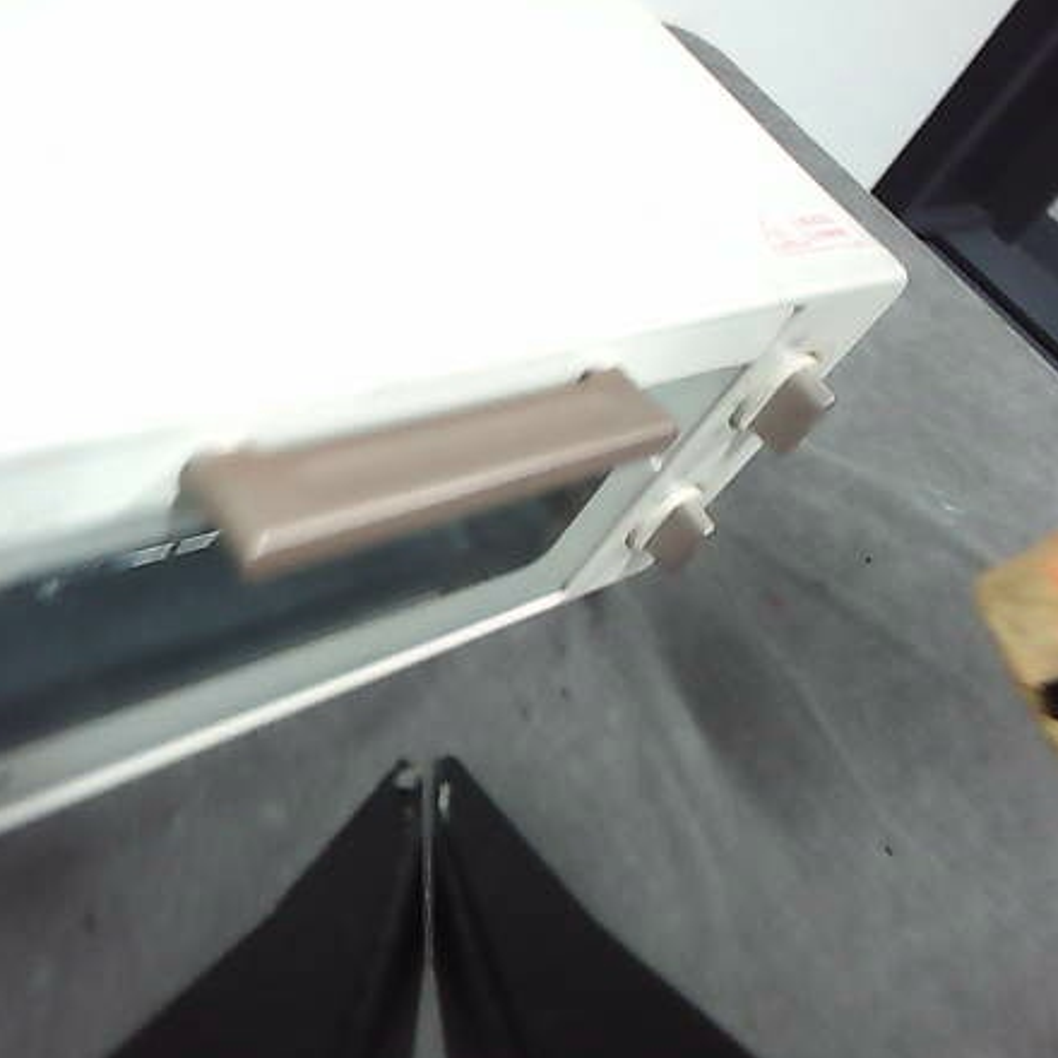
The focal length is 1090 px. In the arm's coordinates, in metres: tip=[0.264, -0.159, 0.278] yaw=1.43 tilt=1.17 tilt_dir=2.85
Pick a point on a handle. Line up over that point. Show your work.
Handle: at (426, 470)
Going straight down, the gripper lands: below the image
Offset right in the image ≈ 0.018 m
Offset up in the image ≈ 0.118 m
Image right, in the arm's axes = (cos(yaw), sin(yaw)) = (cos(1.43), sin(1.43)) = (0.140, 0.990)
Image up, in the arm's axes = (-sin(yaw), cos(yaw)) = (-0.990, 0.140)
Move = offset right × image right + offset up × image up = 0.018 × (0.140, 0.990) + 0.118 × (-0.990, 0.140) = (-0.114, 0.034) m
Target = tip + move = (0.264, -0.159) + (-0.114, 0.034) = (0.150, -0.125) m
Length of the move = √((-0.114)² + 0.034²) = 0.119 m
Lined up to begin with (within 0.02 m)? 0.119 ≥ 0.02, so no
